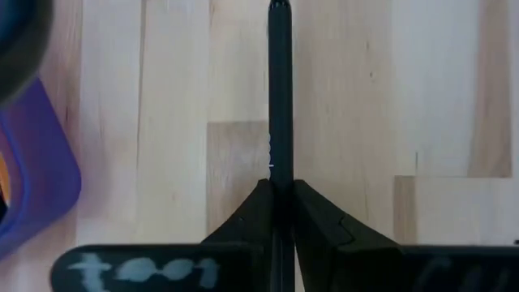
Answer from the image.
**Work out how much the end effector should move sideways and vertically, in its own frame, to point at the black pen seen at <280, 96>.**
Go 2 mm to the left and 38 mm up.

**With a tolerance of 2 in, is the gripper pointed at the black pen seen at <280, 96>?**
Yep.

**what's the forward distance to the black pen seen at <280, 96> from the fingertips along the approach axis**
Estimated 11 mm.

